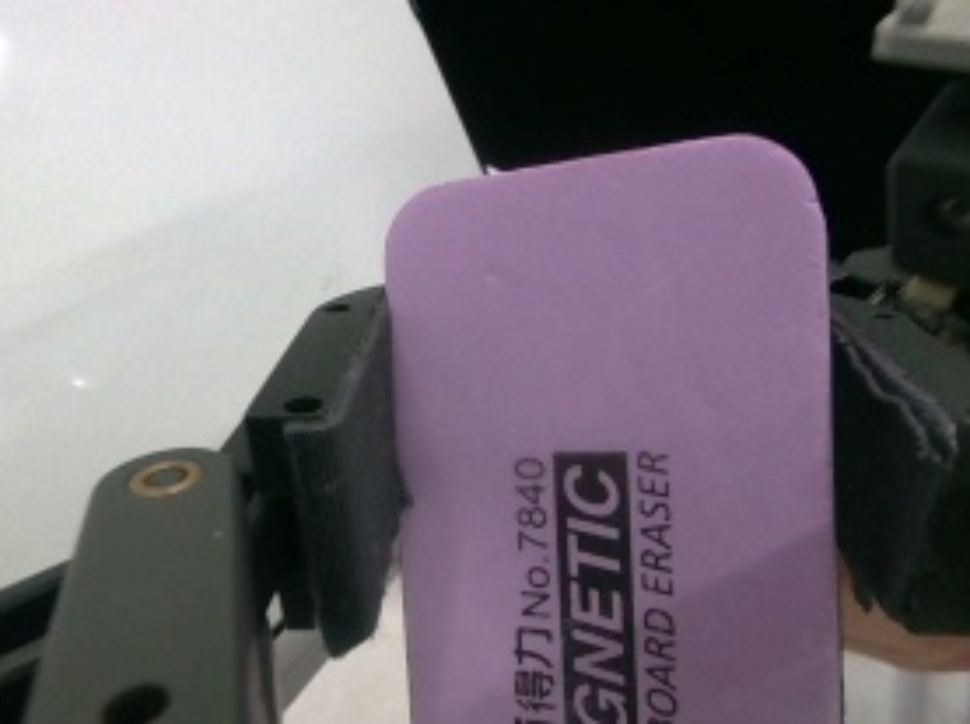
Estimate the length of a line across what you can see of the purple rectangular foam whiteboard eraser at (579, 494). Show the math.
Physical size ~ 5.3 cm
Edges: (414, 500), (827, 486)
Size in the image = sqrt((827 - 414)**2 + (500 - 486)**2) = 413 px
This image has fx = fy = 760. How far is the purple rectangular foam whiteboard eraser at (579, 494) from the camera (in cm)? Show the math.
Depth = focal length * physical size / size in the image = 760 * 5.3 / 413 = 9.8 cm
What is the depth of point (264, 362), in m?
0.207
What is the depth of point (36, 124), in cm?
16.7
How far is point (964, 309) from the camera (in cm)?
14.8
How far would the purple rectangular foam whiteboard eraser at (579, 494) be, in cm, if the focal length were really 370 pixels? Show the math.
Depth = focal length * physical size / size in the image = 370 * 5.3 / 413 = 4.7 cm
